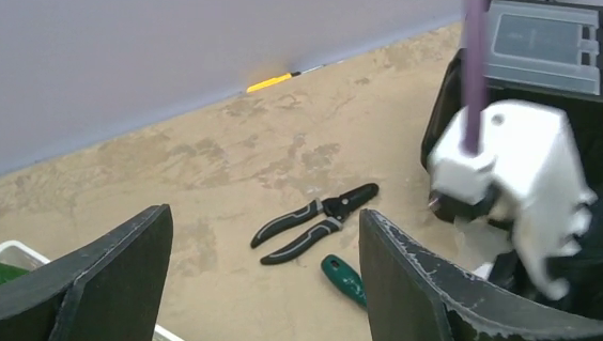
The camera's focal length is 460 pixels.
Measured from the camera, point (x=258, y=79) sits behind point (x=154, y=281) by 0.66 meters.
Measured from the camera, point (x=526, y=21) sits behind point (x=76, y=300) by 0.38 meters.
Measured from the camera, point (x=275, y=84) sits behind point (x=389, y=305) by 0.67 meters.
